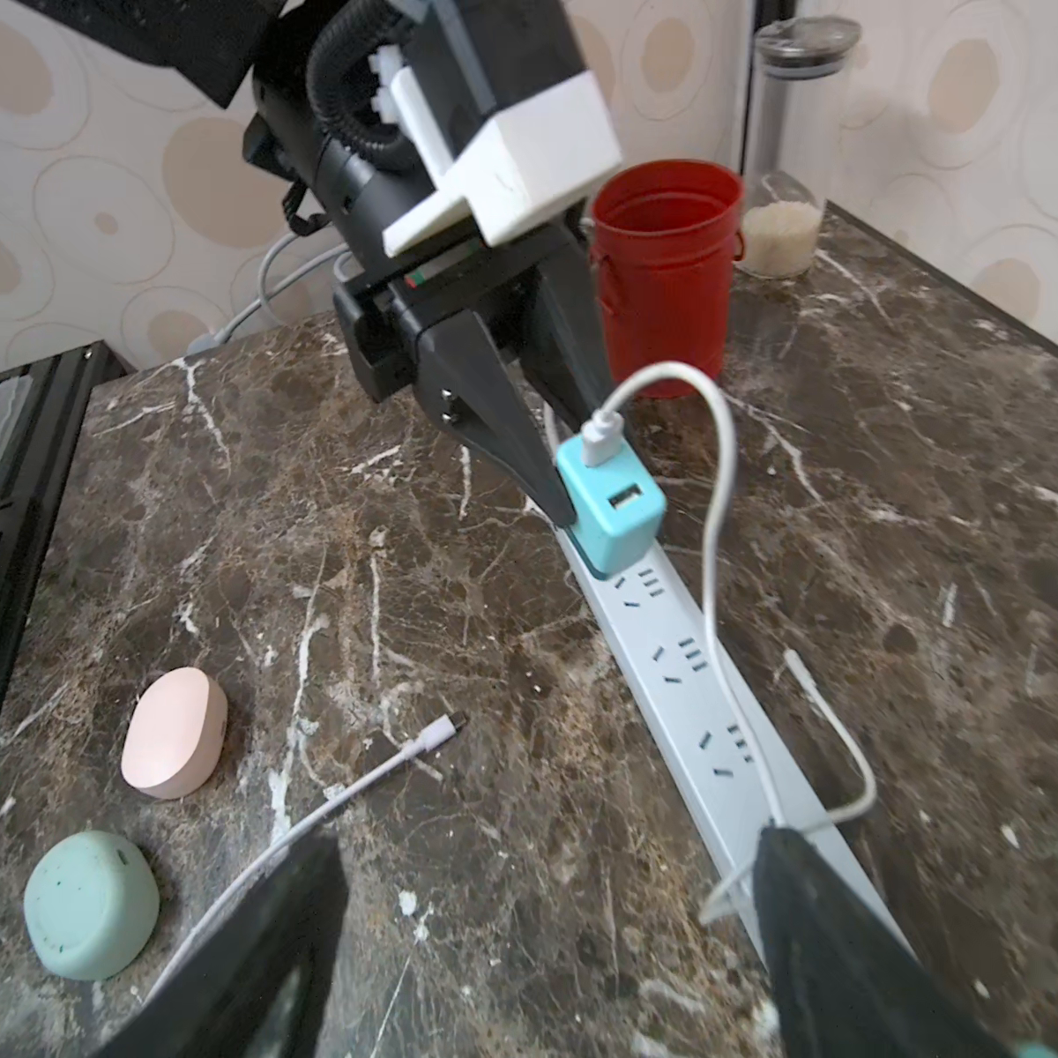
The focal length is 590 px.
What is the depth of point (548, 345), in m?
0.236
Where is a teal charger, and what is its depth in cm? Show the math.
Pixel: (614, 523)
Edges: (576, 516), (651, 475)
Apparent size = √((651 − 576)² + (516 − 475)²) = 85 px
Real size ≈ 2.9 cm
Depth = focal length × real size / apparent size = 590 × 2.9 / 85 = 20.1 cm
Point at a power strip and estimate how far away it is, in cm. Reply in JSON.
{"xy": [702, 697], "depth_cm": 26.2}
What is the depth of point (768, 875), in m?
0.089
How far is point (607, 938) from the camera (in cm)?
23.9
